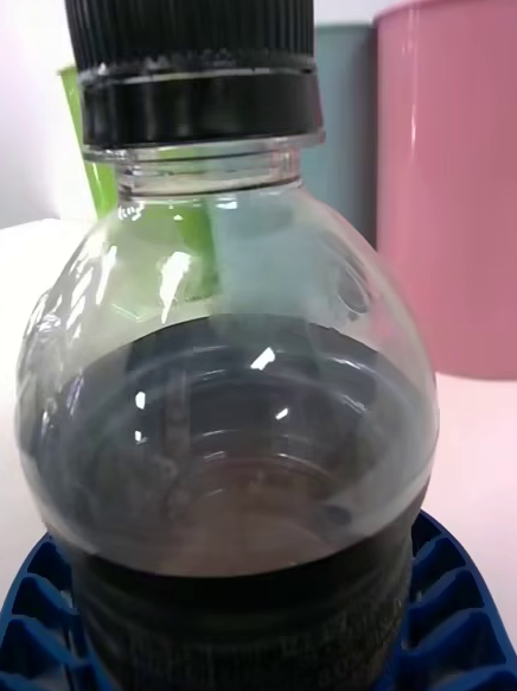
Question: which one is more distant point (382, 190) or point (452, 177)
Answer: Point (382, 190)

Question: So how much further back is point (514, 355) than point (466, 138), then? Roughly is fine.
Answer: Around 0.05 m

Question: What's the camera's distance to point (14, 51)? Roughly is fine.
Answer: Around 0.79 m

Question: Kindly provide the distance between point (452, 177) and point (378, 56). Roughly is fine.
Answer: Around 0.09 m

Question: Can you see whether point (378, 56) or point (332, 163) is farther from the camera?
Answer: Point (332, 163)

